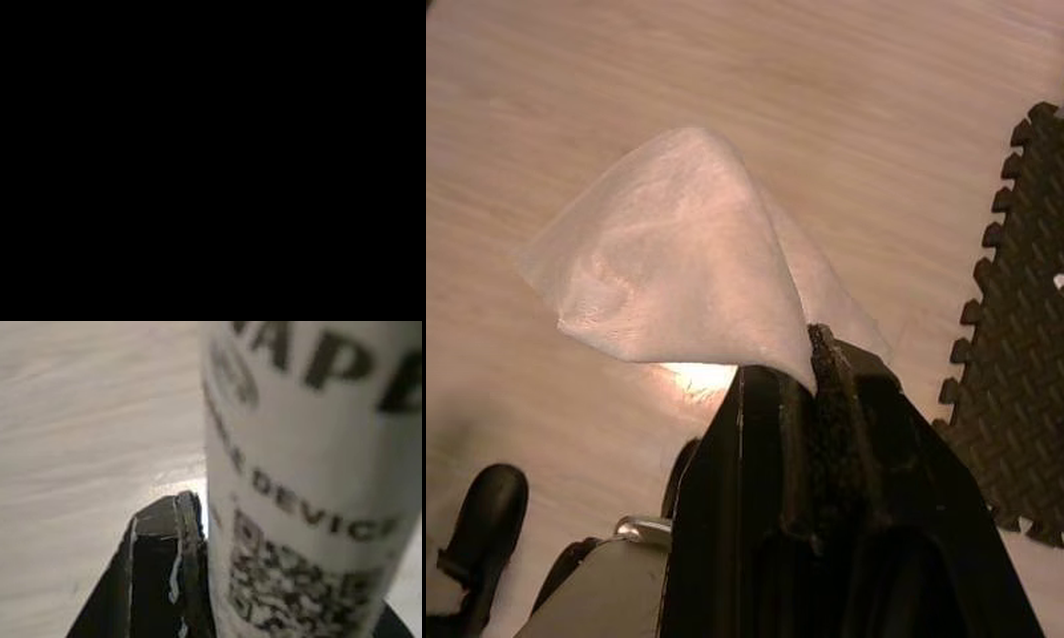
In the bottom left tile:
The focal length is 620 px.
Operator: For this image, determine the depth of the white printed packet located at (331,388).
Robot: roughly 45 millimeters
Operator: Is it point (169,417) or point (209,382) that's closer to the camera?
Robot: point (209,382)
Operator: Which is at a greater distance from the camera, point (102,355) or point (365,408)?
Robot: point (102,355)
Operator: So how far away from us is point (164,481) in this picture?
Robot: roughly 688 millimeters
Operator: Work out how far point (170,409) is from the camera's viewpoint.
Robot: roughly 702 millimeters
